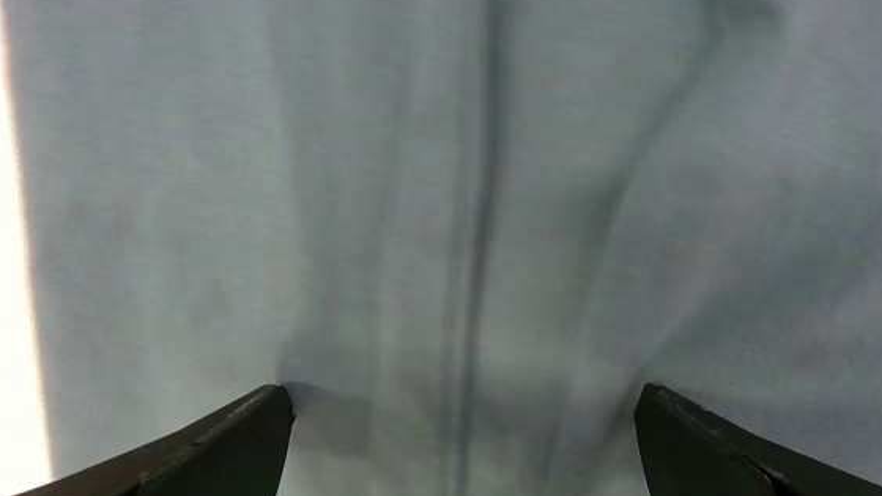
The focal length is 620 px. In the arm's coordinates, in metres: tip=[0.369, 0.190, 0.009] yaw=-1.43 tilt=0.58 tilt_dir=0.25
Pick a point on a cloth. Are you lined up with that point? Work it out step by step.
Cloth: at (591, 175)
Going straight down, the gripper lands at: (459, 400)
Offset right in the picture ≈ 0.029 m
Offset up in the picture ≈ 0.052 m
Picture right, in the arm's axes = (cos(yaw), sin(yaw)) = (cos(-1.43), sin(-1.43)) = (0.140, -0.990)
Picture up, in the arm's axes = (-sin(yaw), cos(yaw)) = (0.990, 0.140)
Move = offset right × picture right + offset up × picture up = 0.029 × (0.140, -0.990) + 0.052 × (0.990, 0.140) = (0.056, -0.021) m
New position = tip + move = (0.369, 0.190) + (0.056, -0.021) = (0.425, 0.169) m
Distance to move = √(0.056² + (-0.021)²) = 0.060 m
Lined up (within 0.02 m)? 0.060 ≥ 0.02, so no
